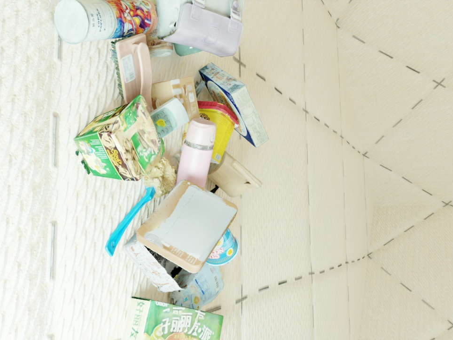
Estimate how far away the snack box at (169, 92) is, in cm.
92.5
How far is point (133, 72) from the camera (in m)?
0.774
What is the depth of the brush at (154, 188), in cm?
85.3
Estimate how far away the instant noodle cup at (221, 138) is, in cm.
103.1
